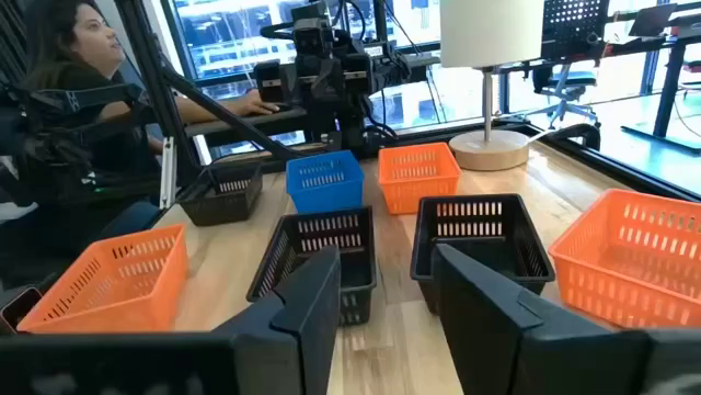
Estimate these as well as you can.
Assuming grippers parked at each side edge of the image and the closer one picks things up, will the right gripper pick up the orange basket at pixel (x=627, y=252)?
Yes
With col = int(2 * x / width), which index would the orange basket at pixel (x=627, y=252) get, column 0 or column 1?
Column 1
